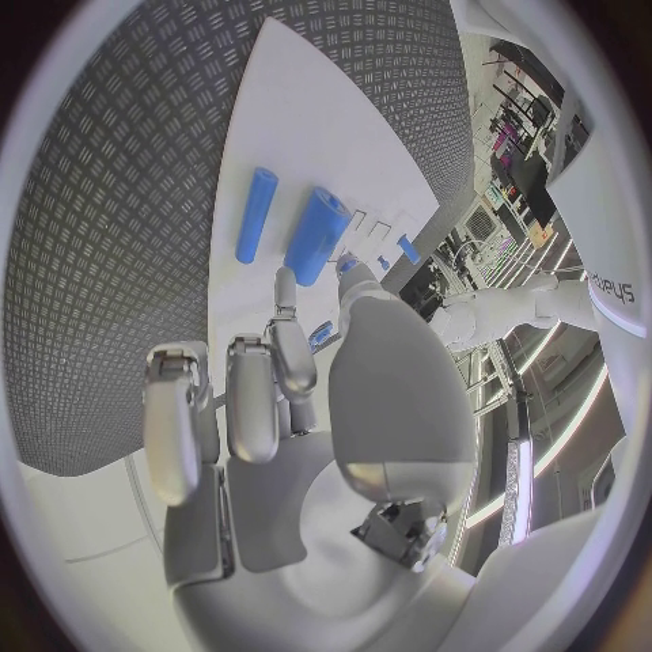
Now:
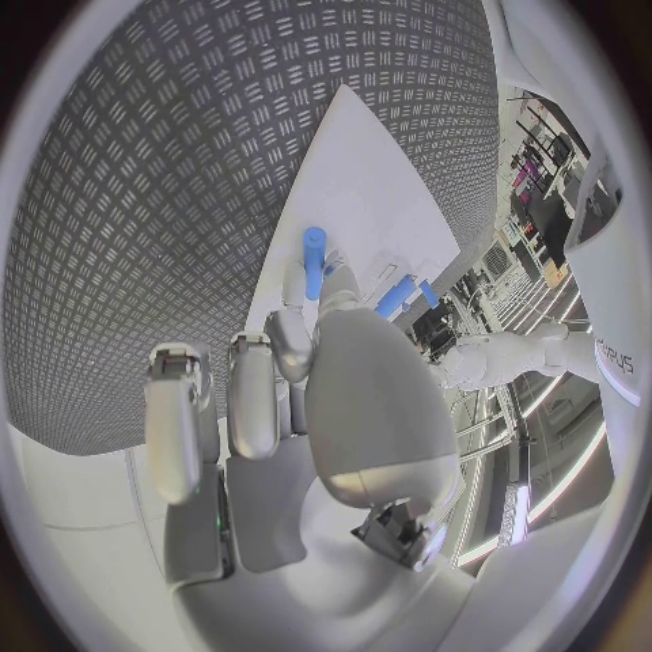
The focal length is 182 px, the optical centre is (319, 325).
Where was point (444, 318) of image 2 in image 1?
[432, 285]
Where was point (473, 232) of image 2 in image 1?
[451, 188]
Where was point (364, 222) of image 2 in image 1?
[319, 161]
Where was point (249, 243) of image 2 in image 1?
[192, 198]
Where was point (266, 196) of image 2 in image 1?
[202, 142]
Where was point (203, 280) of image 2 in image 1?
[151, 247]
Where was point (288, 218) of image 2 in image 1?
[229, 162]
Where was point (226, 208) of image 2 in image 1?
[162, 162]
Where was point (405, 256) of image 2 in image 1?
[376, 205]
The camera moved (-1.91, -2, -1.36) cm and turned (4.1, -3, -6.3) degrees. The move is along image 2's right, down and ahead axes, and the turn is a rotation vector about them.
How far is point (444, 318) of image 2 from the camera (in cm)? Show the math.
Match in image 1: (432, 285)
Lens distortion: too large to triangulate
Depth ≈ 150.9 cm
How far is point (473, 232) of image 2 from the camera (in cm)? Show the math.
Match in image 1: (451, 188)
Lens distortion: too large to triangulate
Depth ≈ 27.9 cm
